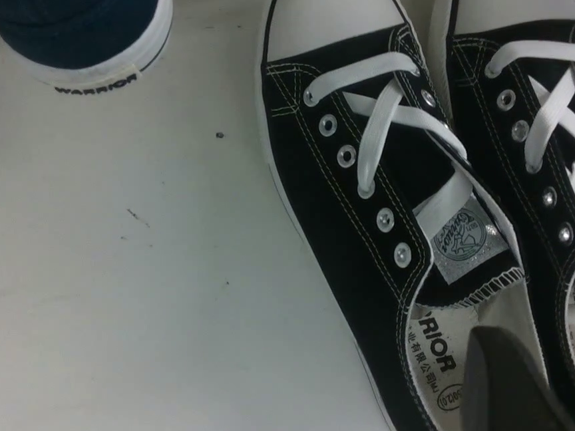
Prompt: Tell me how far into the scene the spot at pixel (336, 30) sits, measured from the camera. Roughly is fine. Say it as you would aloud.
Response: Twenty-eight centimetres

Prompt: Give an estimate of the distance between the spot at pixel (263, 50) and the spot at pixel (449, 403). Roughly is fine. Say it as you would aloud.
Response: Twenty centimetres

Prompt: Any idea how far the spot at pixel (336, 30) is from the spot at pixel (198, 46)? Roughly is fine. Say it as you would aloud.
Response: Nine centimetres

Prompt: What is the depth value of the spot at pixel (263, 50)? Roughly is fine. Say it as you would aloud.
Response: Thirty centimetres

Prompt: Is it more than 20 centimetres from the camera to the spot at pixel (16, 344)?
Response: Yes

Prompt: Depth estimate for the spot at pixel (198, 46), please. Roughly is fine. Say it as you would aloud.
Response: Thirty-four centimetres

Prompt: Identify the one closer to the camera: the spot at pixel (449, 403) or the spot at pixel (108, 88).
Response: The spot at pixel (108, 88)

